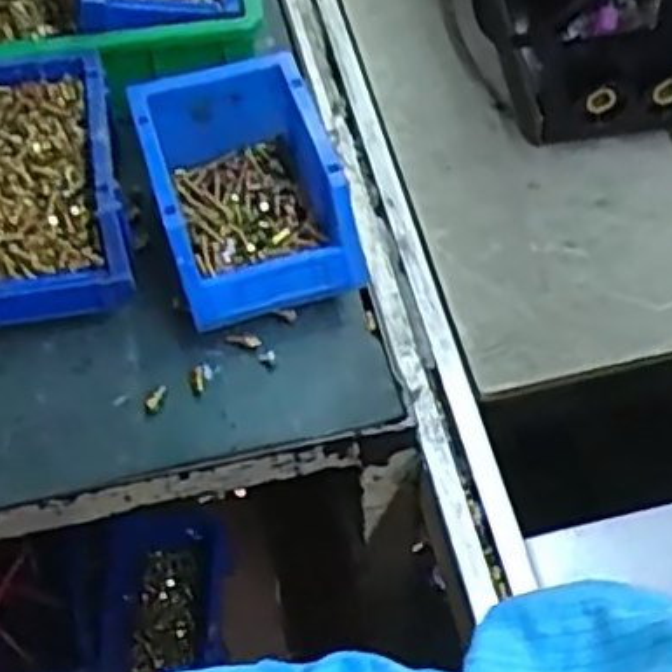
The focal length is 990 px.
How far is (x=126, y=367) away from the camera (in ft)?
1.967

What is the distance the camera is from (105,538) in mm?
919

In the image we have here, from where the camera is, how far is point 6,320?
1.979 feet

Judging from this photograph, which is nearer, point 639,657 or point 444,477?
point 639,657

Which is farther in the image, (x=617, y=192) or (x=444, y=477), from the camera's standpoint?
(x=617, y=192)

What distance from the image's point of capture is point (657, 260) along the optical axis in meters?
0.654

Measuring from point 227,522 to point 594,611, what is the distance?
640 mm

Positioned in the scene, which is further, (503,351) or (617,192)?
(617,192)

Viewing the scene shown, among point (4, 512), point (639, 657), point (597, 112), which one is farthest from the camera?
point (597, 112)

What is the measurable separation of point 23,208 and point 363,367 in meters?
0.222

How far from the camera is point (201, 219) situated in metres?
0.653

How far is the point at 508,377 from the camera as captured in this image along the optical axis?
0.616 m

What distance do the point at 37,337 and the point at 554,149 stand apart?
38.2 cm

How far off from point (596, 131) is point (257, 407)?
32.3cm

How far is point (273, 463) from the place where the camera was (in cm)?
57.5

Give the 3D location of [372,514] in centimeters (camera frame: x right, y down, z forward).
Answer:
(2.4, 11.8, 64.9)

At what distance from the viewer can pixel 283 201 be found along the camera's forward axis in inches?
25.41

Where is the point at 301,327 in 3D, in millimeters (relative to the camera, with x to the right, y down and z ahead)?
(-21, -5, 618)

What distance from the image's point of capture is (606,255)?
667 mm

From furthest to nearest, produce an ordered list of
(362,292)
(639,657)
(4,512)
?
1. (362,292)
2. (4,512)
3. (639,657)

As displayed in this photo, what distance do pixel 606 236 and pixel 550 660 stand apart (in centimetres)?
42.0

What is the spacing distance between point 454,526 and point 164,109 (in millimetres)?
324

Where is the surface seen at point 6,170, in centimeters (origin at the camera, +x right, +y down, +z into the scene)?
(-19.8, -9.9, 62.1)
